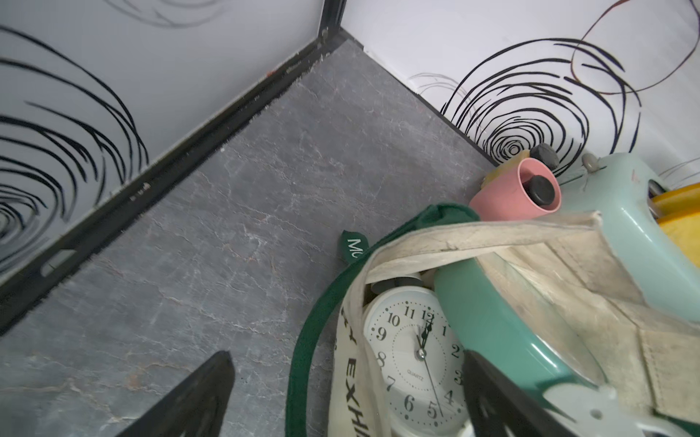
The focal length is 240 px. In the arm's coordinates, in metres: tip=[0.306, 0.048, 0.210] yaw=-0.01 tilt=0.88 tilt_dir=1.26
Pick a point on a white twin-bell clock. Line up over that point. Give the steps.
White twin-bell clock: pixel (416, 355)
Spot straight below the gripper: (287, 332)
Offset right in the image ≈ 0.084 m
Offset up in the image ≈ -0.011 m
Image right, in the arm's axes = (cos(yaw), sin(yaw)) = (cos(-0.01), sin(-0.01)) = (1.000, -0.010)
Image up, in the arm's axes = (-sin(yaw), cos(yaw)) = (0.010, 1.000)
Move = offset right × image right + offset up × image up = 0.084 × (1.000, -0.010) + (-0.011) × (0.010, 1.000) = (0.084, -0.012) m
Goal = tip + move = (0.306, 0.048) + (0.084, -0.012) = (0.390, 0.036) m
Length of the move = √(0.084² + (-0.012)²) = 0.085 m
Lined up to begin with (within 0.02 m)? 0.085 ≥ 0.02, so no
